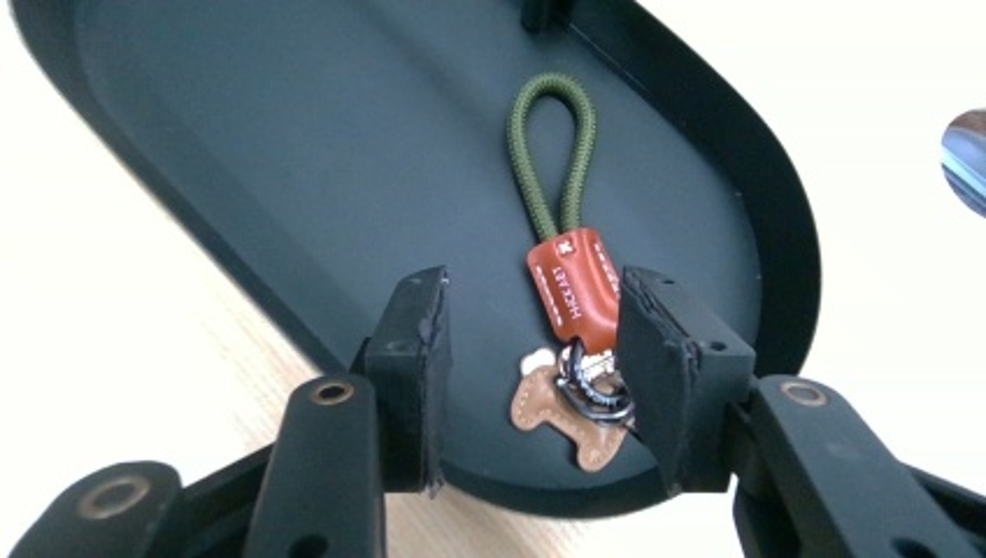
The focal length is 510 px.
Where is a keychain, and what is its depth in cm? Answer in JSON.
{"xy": [566, 315], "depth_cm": 16.2}
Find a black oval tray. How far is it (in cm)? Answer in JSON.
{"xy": [289, 149], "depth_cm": 18.3}
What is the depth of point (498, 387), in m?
0.168
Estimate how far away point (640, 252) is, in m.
0.181
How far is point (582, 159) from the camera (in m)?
0.182
